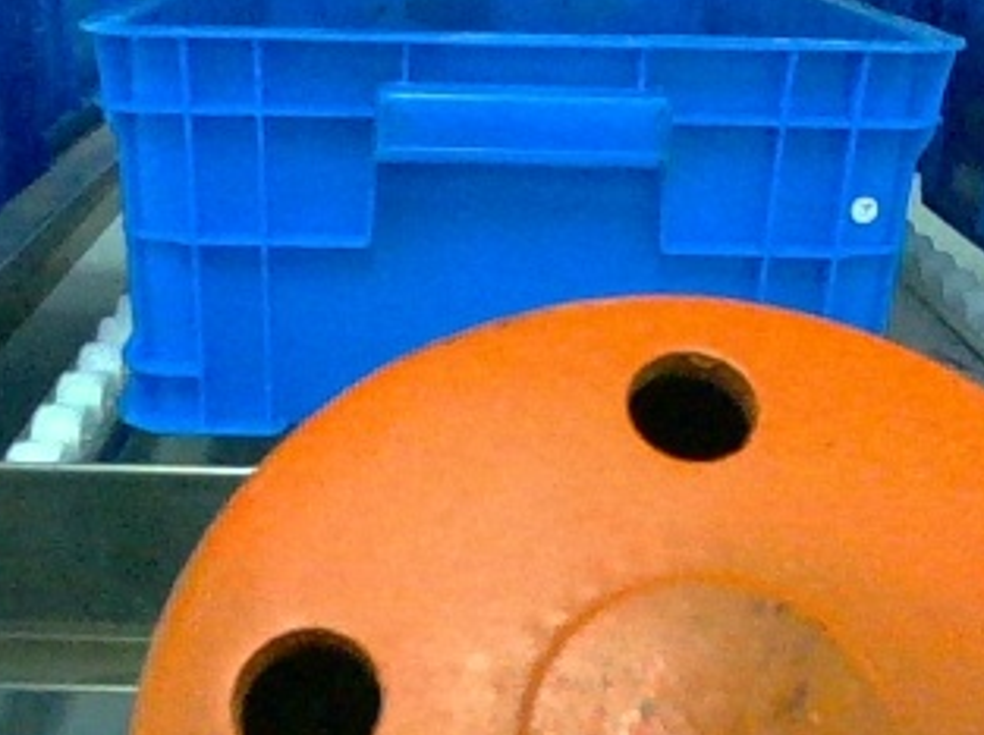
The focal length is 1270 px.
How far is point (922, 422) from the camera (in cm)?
8.0
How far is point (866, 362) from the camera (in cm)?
8.4
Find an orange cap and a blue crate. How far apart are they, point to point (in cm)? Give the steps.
Orange cap: pixel (671, 695), depth ~ 6.9 cm
Blue crate: pixel (391, 146), depth ~ 44.3 cm
Gap in the image plane ~ 9.9 cm
Depth gap = 44.3 - 6.9 = 37.4 cm
Total distance = sqrt(gap in the image plane**2 + depth gap**2) = sqrt(9.9**2 + 37.4**2) = 38.7 cm
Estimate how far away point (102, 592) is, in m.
0.469
